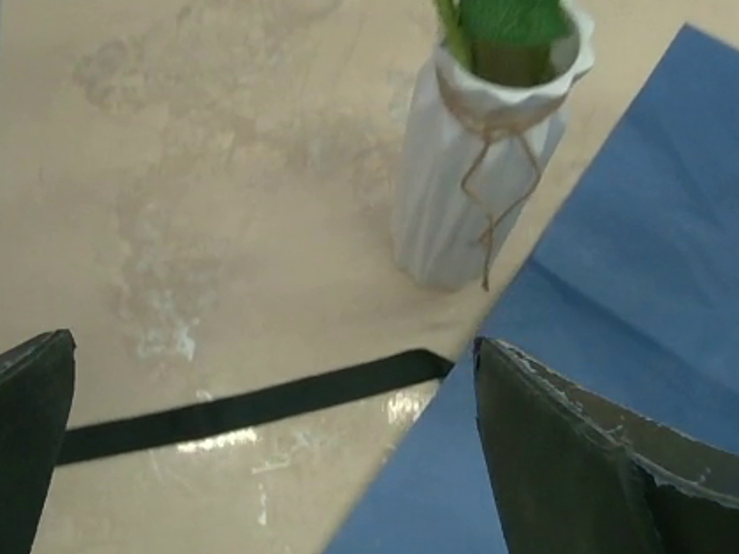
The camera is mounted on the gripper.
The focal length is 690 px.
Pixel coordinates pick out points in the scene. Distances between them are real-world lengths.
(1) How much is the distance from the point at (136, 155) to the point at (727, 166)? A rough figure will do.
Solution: 47 cm
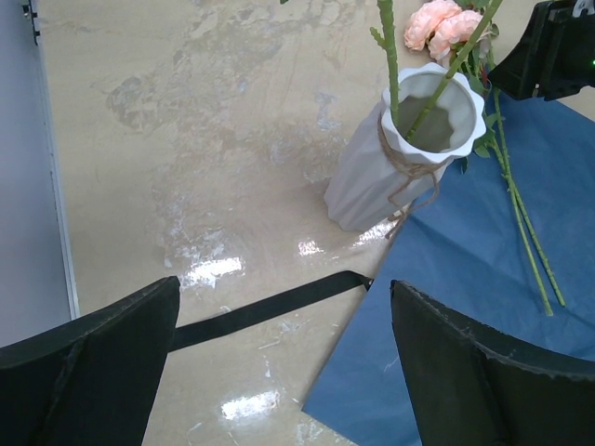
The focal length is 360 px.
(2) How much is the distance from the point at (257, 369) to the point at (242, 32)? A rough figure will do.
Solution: 45 cm
